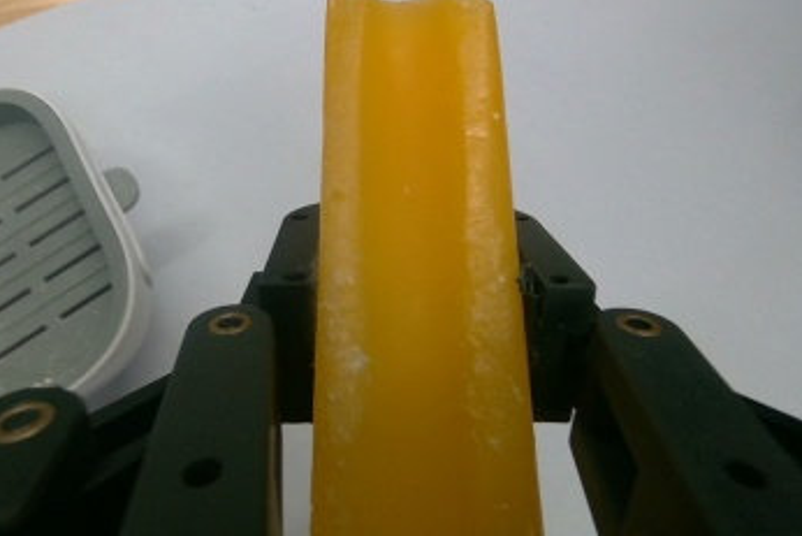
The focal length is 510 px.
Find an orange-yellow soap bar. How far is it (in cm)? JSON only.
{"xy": [425, 469], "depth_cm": 7.0}
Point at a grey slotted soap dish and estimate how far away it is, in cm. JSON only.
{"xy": [17, 286], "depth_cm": 18.5}
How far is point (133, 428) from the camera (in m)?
0.071
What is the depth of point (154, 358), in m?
0.213
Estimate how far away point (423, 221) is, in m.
0.083
